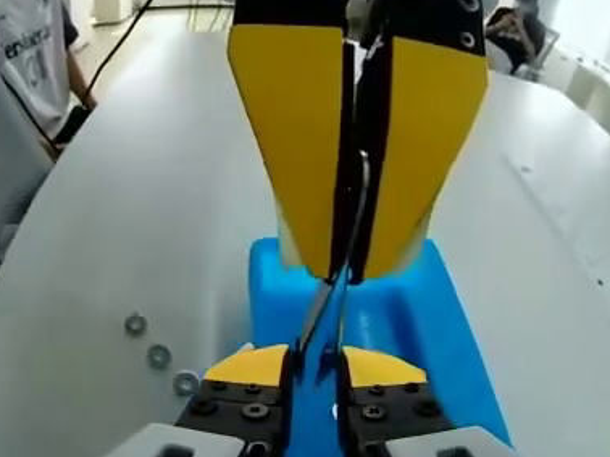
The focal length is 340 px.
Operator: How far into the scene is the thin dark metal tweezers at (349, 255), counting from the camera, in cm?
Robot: 6.9 cm
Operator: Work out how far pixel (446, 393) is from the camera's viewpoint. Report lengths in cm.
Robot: 18.1 cm
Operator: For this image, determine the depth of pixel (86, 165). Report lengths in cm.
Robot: 30.5 cm
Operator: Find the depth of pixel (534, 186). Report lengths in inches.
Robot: 15.2 in
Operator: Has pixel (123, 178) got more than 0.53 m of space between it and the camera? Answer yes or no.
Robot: no
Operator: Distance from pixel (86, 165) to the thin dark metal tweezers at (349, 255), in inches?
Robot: 13.6 in
